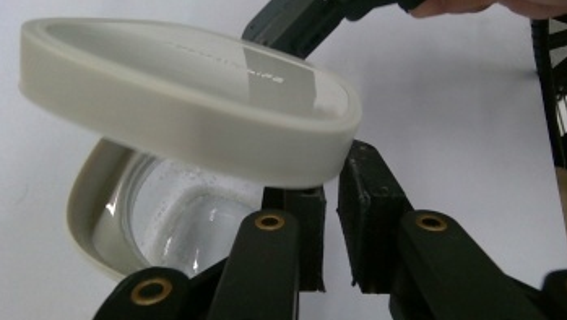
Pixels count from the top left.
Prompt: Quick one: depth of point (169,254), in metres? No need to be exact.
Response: The depth is 0.20 metres.

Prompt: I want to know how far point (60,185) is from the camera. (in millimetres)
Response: The camera is 209 millimetres from point (60,185).

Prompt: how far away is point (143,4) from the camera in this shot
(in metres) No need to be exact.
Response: Approximately 0.28 metres.

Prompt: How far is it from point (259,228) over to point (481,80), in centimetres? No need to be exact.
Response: The distance is about 30 centimetres.

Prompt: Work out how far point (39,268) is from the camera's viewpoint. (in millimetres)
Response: It's roughly 188 millimetres from the lens.

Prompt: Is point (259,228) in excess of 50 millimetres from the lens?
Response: Yes

